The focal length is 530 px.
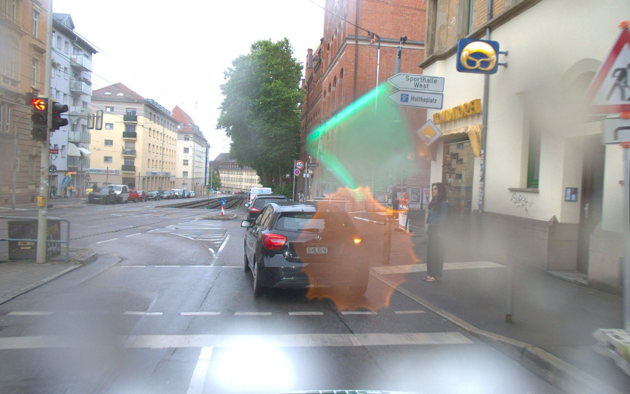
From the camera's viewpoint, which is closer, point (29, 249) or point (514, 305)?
point (514, 305)

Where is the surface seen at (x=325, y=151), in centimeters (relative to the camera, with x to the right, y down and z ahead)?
(49, -370, 4817)

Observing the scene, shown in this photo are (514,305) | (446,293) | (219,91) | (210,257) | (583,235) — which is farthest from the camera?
(219,91)

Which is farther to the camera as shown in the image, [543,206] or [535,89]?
[535,89]

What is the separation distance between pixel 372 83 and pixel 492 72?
27.0 m

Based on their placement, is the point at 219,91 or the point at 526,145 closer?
the point at 526,145

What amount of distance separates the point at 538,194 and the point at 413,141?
2862cm

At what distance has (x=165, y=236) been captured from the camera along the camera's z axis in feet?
59.5

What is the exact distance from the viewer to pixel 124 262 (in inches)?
469

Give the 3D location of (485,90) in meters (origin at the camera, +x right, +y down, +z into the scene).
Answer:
(3.96, -2.36, 12.70)

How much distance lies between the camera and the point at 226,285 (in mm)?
8878

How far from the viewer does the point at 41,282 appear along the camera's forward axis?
881 centimetres

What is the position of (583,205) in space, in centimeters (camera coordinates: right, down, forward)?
(475, 19, 955)

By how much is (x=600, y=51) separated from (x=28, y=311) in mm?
9177

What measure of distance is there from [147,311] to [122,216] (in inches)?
958

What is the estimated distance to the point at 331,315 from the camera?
7.49 metres

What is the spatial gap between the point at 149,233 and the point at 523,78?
14.0 metres

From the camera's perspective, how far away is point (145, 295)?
26.6ft

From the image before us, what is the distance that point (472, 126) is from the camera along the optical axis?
41.3ft

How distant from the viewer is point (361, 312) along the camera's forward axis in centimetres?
735

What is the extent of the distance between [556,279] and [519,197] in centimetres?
216

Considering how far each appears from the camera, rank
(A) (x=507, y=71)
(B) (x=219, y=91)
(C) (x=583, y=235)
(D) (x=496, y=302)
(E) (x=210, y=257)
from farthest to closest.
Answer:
(B) (x=219, y=91)
(E) (x=210, y=257)
(A) (x=507, y=71)
(C) (x=583, y=235)
(D) (x=496, y=302)

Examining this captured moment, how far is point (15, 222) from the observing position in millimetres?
10874
